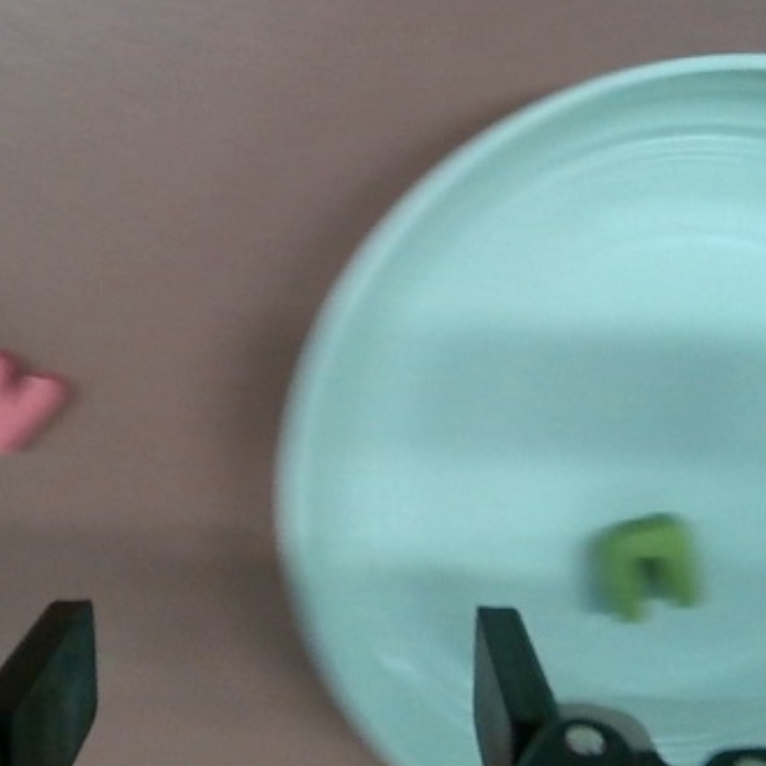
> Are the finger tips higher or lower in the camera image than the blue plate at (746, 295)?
lower
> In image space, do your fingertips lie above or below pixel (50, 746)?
above
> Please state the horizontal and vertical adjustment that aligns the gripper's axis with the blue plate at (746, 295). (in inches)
right 4.3 inches / up 2.3 inches
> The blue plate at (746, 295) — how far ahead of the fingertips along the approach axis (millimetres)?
61 millimetres
